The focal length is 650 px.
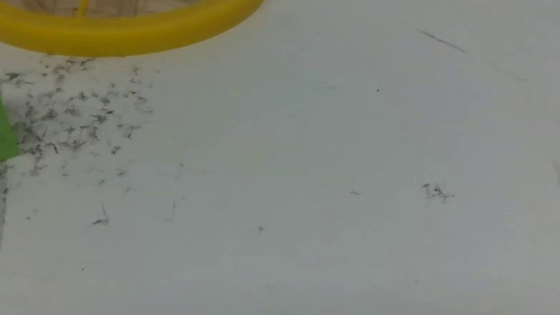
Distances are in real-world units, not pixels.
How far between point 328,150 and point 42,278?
160mm

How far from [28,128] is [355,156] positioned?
17.9cm

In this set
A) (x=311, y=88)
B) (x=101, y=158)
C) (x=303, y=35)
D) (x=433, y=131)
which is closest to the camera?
(x=101, y=158)

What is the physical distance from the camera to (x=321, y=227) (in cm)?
30.8

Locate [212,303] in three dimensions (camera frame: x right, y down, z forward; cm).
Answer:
(-2.9, 6.2, 27.0)

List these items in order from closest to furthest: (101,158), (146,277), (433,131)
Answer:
(146,277) < (101,158) < (433,131)

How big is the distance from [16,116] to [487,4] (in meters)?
0.34

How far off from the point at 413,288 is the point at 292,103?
0.492 ft

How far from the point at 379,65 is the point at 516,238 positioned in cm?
16.1

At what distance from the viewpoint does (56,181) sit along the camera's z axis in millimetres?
328

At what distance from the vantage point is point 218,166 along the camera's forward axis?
34.1 cm

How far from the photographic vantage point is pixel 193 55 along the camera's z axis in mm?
428

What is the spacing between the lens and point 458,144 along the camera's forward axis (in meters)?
0.36

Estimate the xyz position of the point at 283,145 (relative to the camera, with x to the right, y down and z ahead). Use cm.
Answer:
(0.2, -0.7, 35.7)

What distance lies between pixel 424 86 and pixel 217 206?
16.5 cm

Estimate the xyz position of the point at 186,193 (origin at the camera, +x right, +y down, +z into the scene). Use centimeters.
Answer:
(-4.7, 1.8, 32.4)

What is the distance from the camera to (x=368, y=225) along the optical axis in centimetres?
31.0

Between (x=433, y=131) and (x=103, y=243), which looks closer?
(x=103, y=243)

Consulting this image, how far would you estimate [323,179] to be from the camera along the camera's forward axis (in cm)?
33.5

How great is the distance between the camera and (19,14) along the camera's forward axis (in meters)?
0.42

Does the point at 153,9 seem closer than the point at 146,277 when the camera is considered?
No

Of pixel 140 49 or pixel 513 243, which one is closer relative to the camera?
pixel 513 243

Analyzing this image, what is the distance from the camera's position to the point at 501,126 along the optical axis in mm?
376
